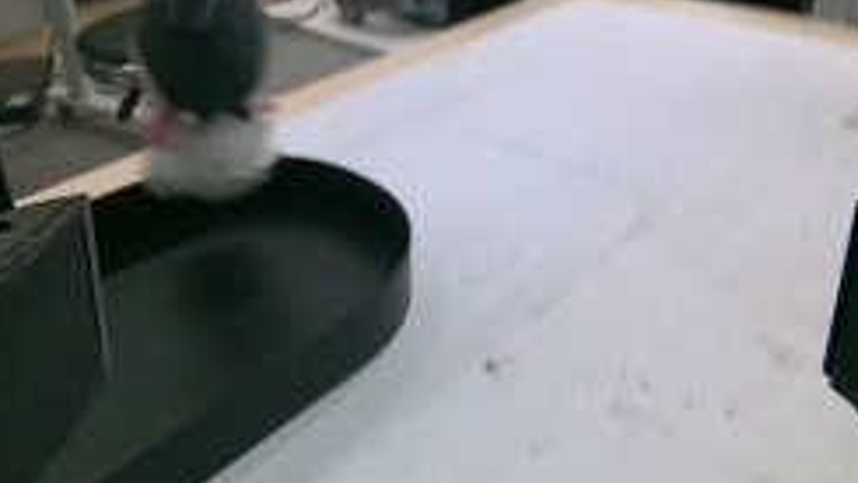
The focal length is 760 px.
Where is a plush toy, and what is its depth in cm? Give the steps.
Location: (201, 29)
Edge pixels: (138, 60), (264, 54)
Size in pixels = √((264 − 138)² + (60 − 54)²) = 126 px
Actual size ≈ 5.4 cm
Distance = focal length × actual size / size in pixels = 760 × 5.4 / 126 = 32.6 cm
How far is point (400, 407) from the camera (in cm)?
28.5
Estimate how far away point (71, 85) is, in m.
2.08
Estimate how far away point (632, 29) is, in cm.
65.3
